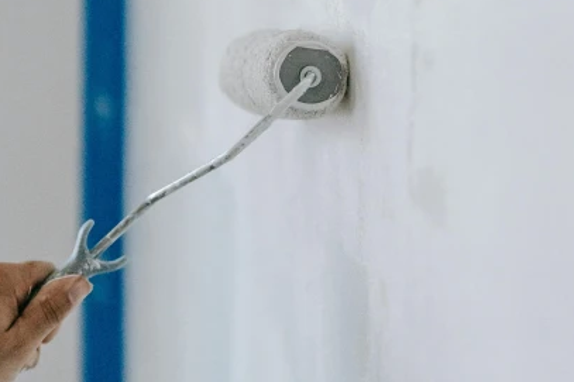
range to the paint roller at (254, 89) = 110.6 cm
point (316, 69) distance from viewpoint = 106.8 cm
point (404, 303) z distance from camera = 100.1 cm
